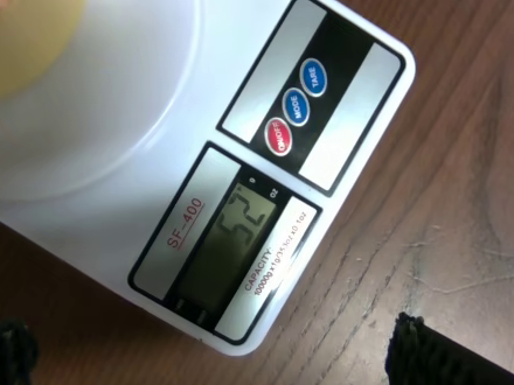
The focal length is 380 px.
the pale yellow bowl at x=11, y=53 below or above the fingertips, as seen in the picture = above
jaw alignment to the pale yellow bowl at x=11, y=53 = left 0.062m; up 0.065m
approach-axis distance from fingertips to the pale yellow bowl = 0.054m
